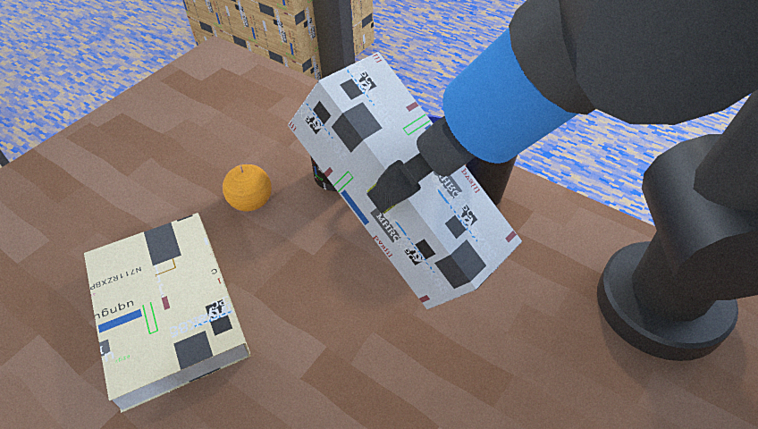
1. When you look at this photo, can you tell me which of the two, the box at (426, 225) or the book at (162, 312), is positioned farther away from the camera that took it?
The book.
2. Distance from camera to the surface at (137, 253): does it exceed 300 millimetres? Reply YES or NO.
YES.
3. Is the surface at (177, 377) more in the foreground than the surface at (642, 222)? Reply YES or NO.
YES.
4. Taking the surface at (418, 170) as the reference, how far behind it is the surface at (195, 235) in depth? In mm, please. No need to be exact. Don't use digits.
Two hundred seventy millimetres.
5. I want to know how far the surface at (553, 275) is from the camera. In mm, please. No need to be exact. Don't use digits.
Six hundred fifty-three millimetres.
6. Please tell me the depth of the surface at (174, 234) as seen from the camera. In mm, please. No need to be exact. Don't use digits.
Six hundred seventy millimetres.
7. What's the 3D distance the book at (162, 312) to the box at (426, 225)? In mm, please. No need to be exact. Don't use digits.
Three hundred thirty-one millimetres.
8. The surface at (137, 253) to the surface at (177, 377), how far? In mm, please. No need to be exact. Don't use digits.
One hundred sixty-nine millimetres.
